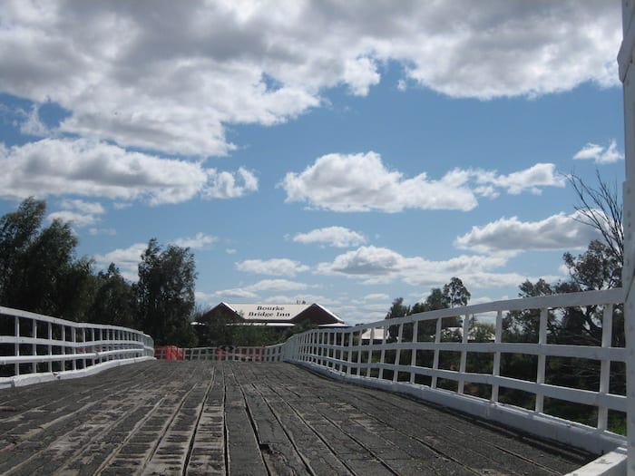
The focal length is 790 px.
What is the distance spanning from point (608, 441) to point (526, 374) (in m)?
17.8

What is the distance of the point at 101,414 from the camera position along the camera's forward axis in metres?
8.50

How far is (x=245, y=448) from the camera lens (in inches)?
251

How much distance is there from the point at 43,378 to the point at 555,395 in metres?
9.62

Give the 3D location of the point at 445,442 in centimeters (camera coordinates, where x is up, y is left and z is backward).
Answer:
(-179, -112, -692)

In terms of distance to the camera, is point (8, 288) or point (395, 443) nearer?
point (395, 443)

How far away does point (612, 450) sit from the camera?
243 inches

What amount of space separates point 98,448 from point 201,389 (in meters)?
6.56

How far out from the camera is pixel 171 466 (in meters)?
5.53

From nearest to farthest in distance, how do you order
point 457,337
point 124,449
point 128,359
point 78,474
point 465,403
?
point 78,474 → point 124,449 → point 465,403 → point 128,359 → point 457,337

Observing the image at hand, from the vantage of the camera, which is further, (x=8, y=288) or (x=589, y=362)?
(x=8, y=288)

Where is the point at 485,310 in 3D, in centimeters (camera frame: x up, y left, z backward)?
(-87, -203, -955)

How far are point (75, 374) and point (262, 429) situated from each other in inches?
387

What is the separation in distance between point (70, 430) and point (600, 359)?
4710mm

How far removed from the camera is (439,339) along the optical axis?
456 inches

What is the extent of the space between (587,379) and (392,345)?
6.35m

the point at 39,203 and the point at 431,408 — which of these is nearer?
the point at 431,408

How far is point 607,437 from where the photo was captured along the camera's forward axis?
6418 mm

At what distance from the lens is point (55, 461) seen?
18.3 ft

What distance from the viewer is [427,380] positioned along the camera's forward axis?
32.1 meters

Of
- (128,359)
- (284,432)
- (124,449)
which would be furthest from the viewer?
(128,359)

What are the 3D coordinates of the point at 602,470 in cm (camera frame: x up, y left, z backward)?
(-136, -166, -462)

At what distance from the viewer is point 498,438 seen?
289 inches
